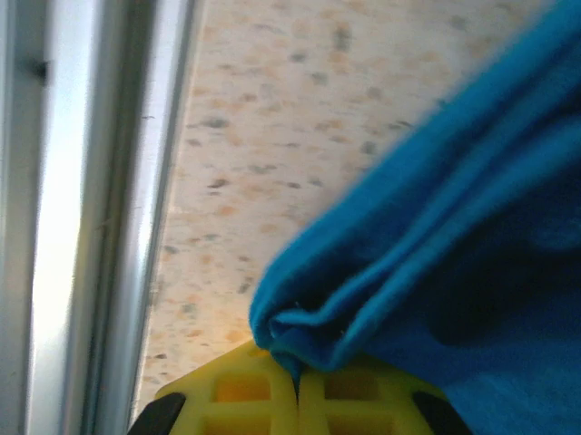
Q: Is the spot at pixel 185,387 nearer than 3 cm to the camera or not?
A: no
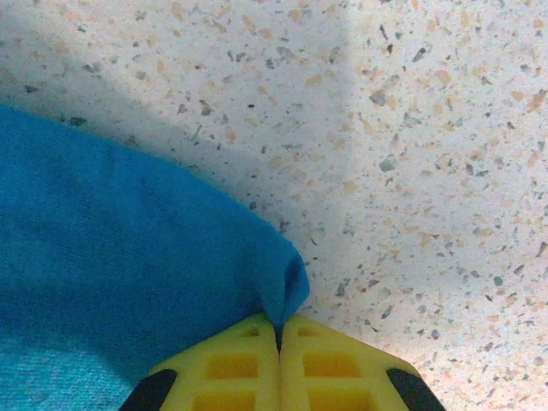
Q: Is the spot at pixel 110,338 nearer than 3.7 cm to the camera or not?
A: no
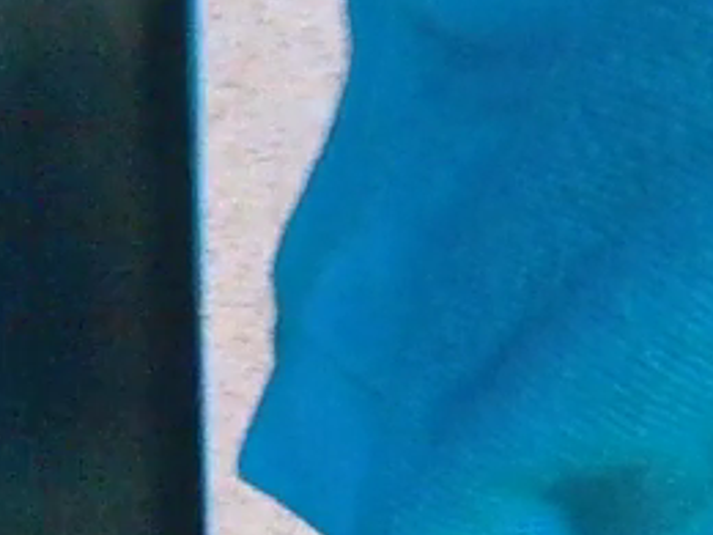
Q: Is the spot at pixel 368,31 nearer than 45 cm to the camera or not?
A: yes
